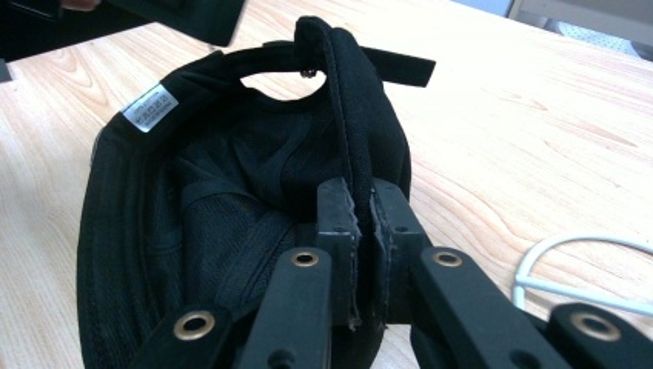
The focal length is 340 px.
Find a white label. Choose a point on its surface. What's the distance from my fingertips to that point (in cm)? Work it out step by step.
Where the fingertips would meet: pixel (352, 203), depth ≈ 11.2 cm
White label: pixel (148, 108), depth ≈ 19.9 cm
Ahead = object depth - fingertip depth = 19.9 - 11.2 = 8.7 cm
Right of the fingertips ≈ -11.5 cm
Down from the fingertips ≈ -5.2 cm
Straight-line distance = √(ahead² + right² + down²) = √(8.7² + (-11.5)² + (-5.2)²) = 15.3 cm
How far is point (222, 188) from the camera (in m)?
0.17
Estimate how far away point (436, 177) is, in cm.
24.1
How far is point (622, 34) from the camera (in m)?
1.10
